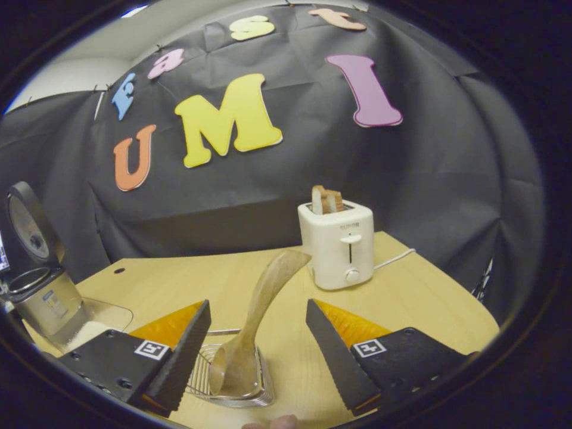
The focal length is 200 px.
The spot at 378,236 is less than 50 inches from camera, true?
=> Yes
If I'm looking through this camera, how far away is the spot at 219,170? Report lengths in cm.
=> 59 centimeters
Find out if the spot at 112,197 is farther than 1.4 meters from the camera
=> No
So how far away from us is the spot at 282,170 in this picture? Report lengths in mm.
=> 543 millimeters
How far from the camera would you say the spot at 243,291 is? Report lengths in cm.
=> 38 centimeters
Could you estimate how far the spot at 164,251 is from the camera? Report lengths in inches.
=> 28 inches
